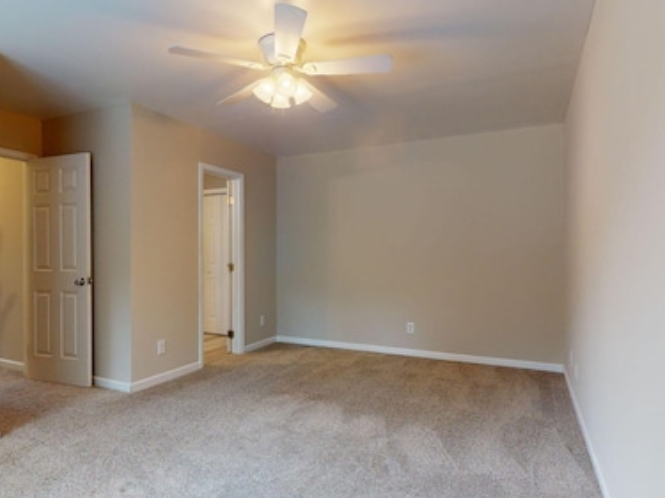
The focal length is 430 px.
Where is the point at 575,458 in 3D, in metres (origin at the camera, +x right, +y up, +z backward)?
(1.33, -1.16, -2.41)

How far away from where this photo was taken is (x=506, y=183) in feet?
14.3

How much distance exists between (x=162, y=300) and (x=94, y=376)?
841 millimetres

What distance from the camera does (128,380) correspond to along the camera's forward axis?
11.3 ft

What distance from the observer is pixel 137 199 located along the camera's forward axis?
352 centimetres

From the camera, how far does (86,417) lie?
114 inches

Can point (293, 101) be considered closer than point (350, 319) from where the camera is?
Yes

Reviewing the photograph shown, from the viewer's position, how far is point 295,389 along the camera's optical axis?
3.62 m

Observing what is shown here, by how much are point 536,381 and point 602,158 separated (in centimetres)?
241

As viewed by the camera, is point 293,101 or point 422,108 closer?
point 293,101

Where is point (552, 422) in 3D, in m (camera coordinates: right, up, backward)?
(1.46, -1.16, -2.91)

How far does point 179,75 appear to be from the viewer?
2.92 metres

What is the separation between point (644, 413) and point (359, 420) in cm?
187

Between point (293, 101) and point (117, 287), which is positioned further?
point (117, 287)

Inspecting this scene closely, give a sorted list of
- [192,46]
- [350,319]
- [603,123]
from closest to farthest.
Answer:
[603,123]
[192,46]
[350,319]

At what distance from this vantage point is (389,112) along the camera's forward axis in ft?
12.3

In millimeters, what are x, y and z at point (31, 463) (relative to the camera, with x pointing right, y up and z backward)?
(-1643, -1168, -2269)

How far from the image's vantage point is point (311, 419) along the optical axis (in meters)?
2.96

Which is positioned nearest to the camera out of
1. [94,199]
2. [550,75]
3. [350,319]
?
[550,75]

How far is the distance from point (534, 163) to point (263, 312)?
11.1ft

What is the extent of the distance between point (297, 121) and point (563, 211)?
103 inches

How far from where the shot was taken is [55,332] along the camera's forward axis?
12.2 feet

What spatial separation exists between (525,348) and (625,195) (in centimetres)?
301
